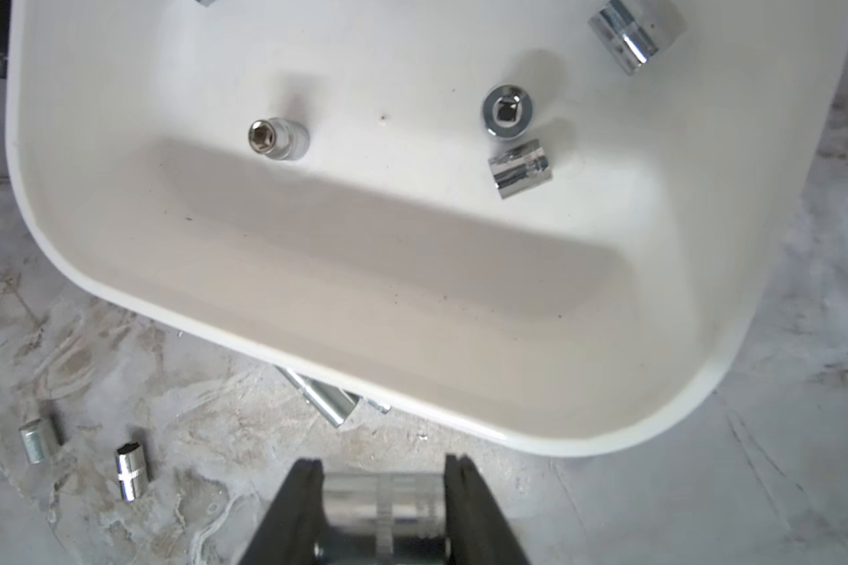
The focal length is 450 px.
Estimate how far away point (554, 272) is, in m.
0.185
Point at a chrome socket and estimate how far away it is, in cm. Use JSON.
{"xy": [381, 514], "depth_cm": 8.4}
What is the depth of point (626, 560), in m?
0.196
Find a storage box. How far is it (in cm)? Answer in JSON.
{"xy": [378, 313], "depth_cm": 18.5}
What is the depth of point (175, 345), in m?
0.237
